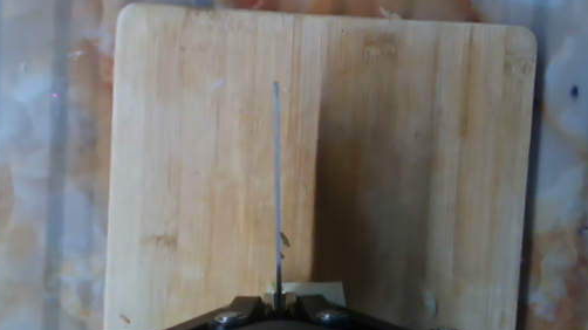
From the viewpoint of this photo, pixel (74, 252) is 0.31 m away.
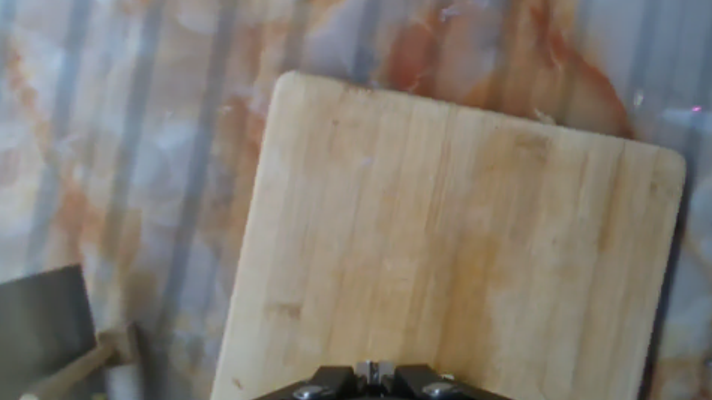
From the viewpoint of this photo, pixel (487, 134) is 0.37 m away.
